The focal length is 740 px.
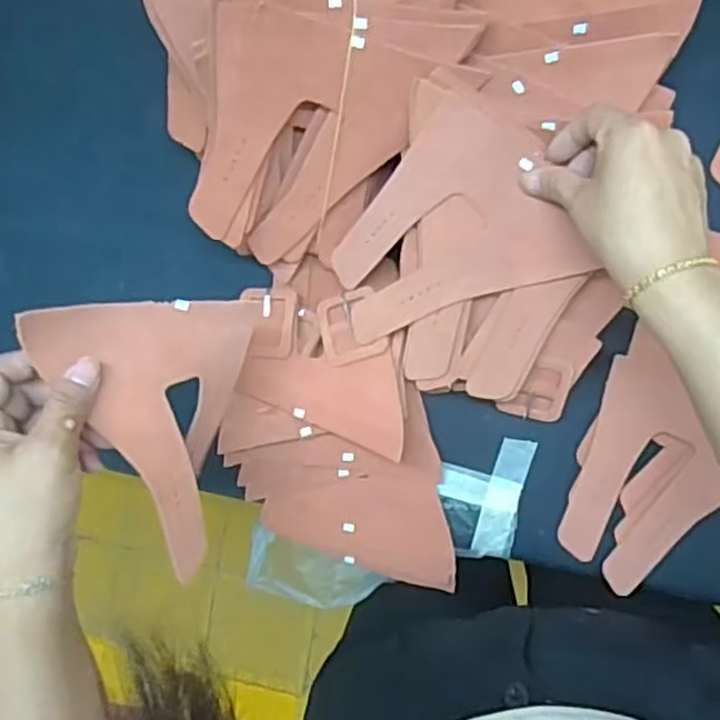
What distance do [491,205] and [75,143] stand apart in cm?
34.6

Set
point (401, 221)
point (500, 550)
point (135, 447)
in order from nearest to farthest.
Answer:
1. point (135, 447)
2. point (401, 221)
3. point (500, 550)

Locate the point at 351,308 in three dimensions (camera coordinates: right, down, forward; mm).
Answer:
(-6, -36, 520)

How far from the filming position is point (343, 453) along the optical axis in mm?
558

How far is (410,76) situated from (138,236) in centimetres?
26.1

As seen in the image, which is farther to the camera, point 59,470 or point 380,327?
point 380,327

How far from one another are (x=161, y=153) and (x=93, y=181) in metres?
0.062

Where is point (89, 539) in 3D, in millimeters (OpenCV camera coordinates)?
(-472, 313, 1297)

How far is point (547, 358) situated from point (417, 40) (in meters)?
0.218

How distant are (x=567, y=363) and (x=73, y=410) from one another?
311 millimetres

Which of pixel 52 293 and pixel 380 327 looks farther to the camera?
pixel 52 293

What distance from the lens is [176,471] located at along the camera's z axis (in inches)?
16.95

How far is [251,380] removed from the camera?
1.808 ft

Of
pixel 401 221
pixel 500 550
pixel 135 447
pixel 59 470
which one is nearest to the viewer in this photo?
pixel 59 470

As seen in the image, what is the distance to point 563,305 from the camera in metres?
0.483

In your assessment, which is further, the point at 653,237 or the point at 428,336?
the point at 428,336

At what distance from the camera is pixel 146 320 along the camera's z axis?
0.421m

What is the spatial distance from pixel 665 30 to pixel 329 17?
0.691 feet

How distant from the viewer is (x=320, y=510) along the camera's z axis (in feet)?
1.865

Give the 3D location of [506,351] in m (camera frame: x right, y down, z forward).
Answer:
(0.098, -0.006, 0.499)

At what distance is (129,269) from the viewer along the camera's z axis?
59.5cm

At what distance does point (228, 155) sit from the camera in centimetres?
47.5

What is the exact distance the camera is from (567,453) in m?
0.542
